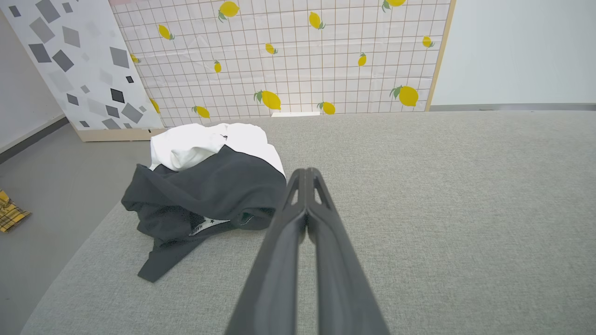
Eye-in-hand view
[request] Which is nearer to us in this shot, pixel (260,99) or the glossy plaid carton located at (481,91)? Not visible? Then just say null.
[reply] null
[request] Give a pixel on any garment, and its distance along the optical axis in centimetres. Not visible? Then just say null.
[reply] (205,185), 24 cm
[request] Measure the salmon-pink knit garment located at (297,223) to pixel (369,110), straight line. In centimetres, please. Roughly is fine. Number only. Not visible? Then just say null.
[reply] null
